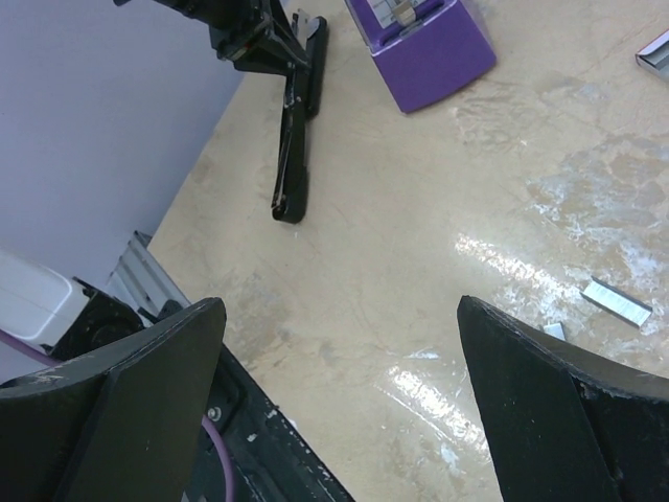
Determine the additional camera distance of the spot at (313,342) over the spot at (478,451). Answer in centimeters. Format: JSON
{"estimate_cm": 11.0}
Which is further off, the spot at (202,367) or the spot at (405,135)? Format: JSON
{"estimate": "spot at (405,135)"}
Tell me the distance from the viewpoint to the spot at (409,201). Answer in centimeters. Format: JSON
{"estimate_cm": 36.0}
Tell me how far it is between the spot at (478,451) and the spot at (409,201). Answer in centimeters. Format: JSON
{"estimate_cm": 20.1}
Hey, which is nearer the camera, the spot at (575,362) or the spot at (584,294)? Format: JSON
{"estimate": "spot at (575,362)"}
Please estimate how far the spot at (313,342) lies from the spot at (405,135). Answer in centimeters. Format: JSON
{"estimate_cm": 21.1}
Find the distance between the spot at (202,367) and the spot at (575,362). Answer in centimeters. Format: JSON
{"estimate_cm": 10.3}
